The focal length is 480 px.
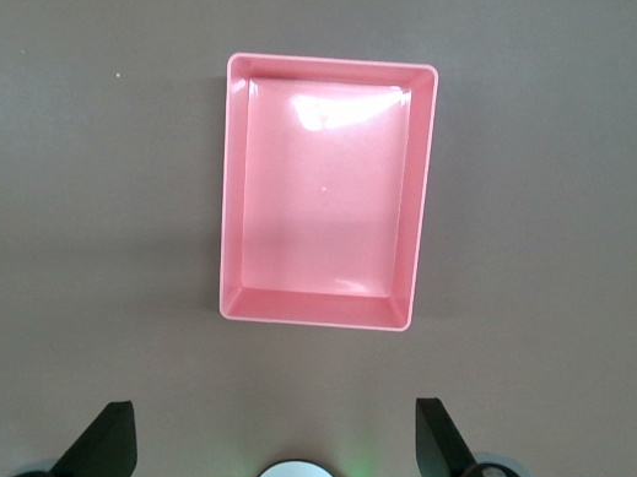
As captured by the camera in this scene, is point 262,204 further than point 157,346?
No

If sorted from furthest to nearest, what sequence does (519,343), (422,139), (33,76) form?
(519,343) → (33,76) → (422,139)

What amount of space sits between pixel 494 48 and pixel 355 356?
469 millimetres

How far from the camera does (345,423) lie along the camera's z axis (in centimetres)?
73.6

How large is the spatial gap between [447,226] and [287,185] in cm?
23.1

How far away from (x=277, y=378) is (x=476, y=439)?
12.71 inches

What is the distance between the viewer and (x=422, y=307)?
696 millimetres

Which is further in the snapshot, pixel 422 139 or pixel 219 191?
pixel 219 191

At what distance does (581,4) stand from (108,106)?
0.64 meters

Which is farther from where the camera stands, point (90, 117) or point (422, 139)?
point (90, 117)

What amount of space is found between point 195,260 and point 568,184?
0.53 m

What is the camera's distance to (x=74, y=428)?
2.442 ft

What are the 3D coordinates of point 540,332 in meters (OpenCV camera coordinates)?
(0.326, 0.139, 0.703)

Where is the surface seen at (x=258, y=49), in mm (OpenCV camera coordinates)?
(-80, -251, 626)

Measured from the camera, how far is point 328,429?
0.74 metres

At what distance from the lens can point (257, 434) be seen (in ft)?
2.43

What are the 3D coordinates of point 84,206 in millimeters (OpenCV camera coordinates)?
(-337, -46, 671)

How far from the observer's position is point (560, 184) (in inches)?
25.92

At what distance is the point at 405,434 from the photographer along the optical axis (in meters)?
0.74

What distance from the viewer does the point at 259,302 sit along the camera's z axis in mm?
648

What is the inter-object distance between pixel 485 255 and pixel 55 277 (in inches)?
24.74

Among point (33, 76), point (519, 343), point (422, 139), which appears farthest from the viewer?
point (519, 343)

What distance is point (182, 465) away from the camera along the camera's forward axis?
29.72 inches
